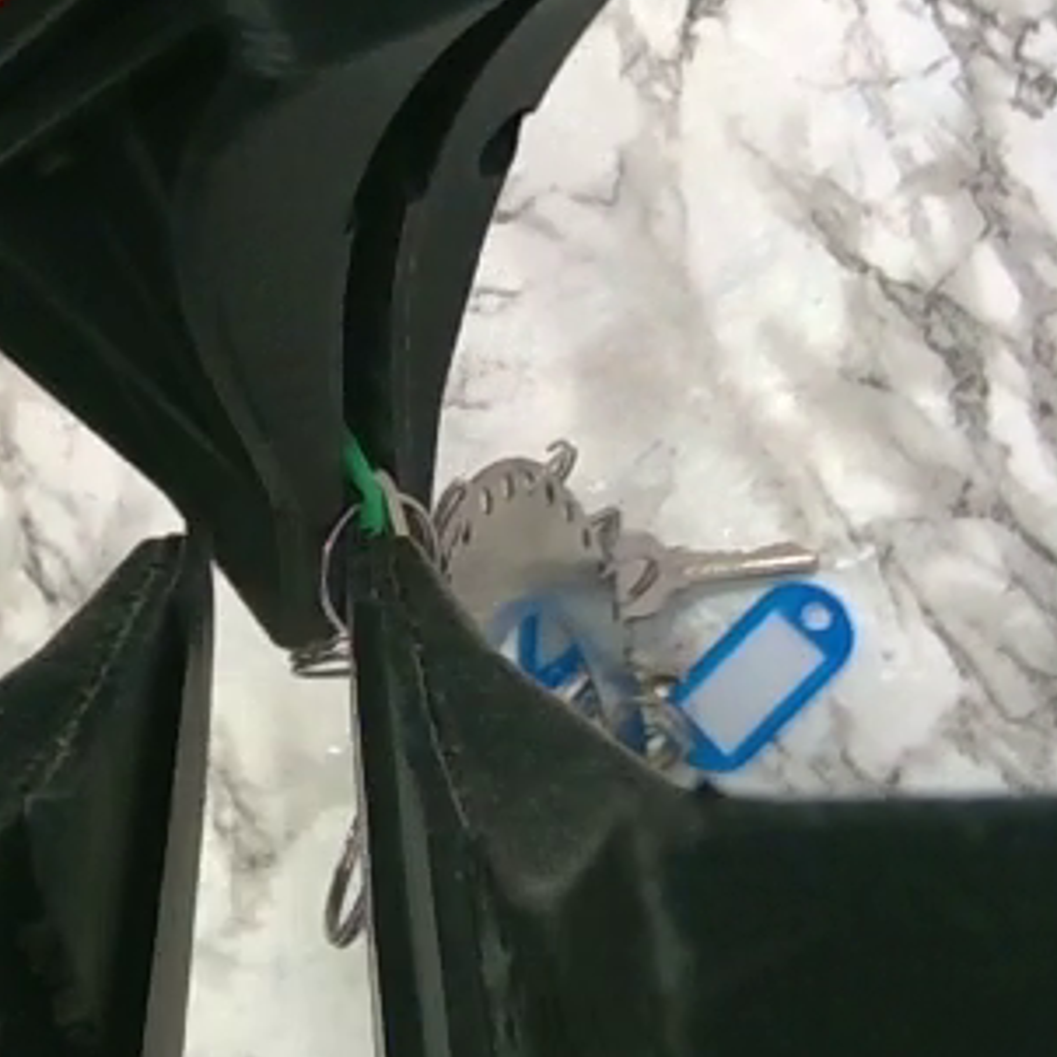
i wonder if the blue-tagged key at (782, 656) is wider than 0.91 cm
yes

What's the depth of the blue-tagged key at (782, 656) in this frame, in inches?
It's roughly 11.7 in from the lens.

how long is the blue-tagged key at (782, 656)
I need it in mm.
It measures roughly 42 mm.

